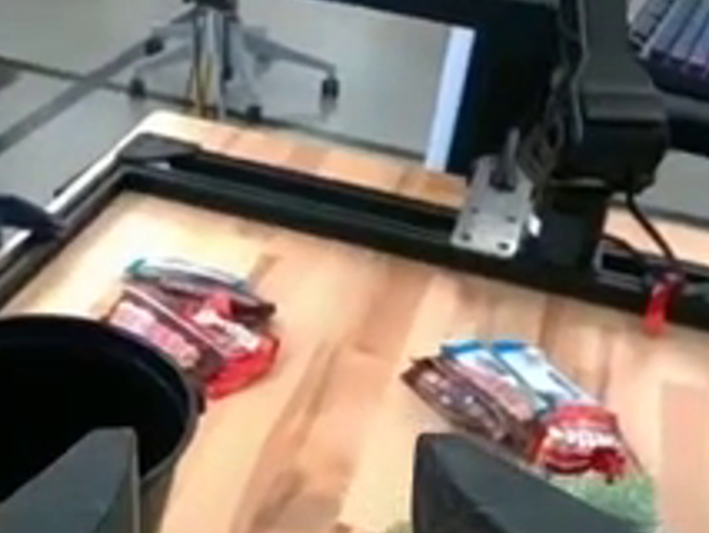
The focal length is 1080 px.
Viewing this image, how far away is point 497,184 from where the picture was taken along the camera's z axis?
0.979 m

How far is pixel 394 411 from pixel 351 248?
214 millimetres

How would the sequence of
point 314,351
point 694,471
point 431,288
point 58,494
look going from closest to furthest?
1. point 58,494
2. point 694,471
3. point 314,351
4. point 431,288

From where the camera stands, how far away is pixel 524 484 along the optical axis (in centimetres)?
9.5

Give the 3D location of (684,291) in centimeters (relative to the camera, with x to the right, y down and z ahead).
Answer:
(24.7, 2.0, 87.3)

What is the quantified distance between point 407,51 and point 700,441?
10.392 feet

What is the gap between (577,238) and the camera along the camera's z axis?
2.874 ft

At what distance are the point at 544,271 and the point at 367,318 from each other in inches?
6.35

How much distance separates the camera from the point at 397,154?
3025 mm

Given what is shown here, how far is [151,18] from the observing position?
3992mm

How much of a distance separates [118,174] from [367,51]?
2904 mm

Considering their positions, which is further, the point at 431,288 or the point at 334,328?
the point at 431,288

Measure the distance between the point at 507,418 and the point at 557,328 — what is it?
16.5 centimetres

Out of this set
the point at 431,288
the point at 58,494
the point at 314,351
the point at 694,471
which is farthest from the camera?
the point at 431,288

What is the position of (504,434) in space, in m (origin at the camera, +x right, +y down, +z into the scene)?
(0.089, 0.104, 0.686)

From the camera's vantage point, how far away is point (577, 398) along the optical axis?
0.734 meters

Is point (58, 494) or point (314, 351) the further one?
point (314, 351)

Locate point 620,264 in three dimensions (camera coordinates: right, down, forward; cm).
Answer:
(20.8, -0.1, 90.8)

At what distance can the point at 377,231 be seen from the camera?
0.897 meters

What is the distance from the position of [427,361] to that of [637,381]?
0.159 metres

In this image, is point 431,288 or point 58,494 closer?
point 58,494

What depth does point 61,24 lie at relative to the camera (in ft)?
12.448

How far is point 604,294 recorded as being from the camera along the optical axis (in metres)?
0.873
